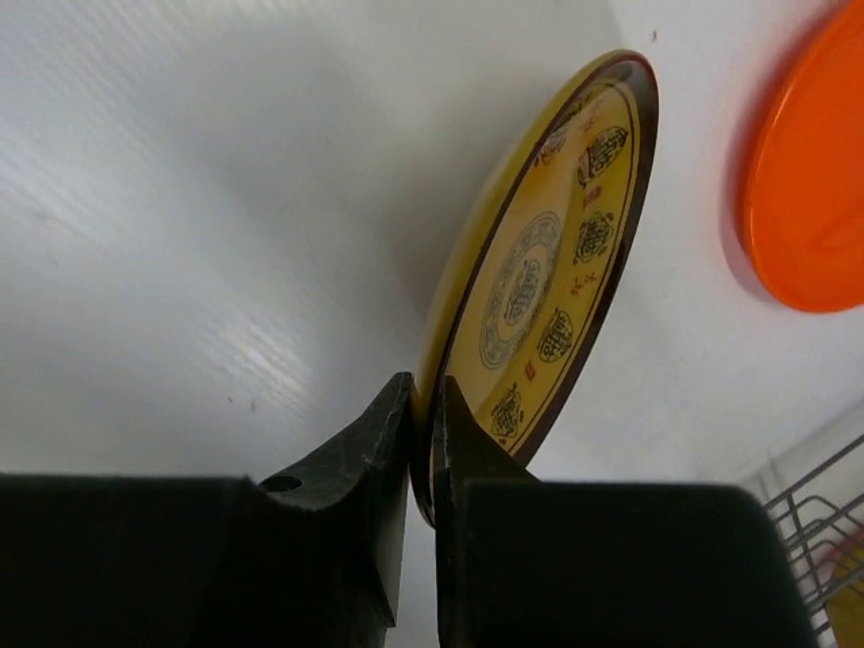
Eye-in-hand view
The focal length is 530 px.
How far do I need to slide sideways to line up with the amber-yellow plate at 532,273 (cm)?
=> Roughly 3.6 cm to the right.
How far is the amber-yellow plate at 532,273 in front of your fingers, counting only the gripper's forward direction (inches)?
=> It's 1.9 in.
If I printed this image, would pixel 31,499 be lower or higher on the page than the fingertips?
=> Pixel 31,499 is lower in the image.
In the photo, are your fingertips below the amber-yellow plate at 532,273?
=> Yes.
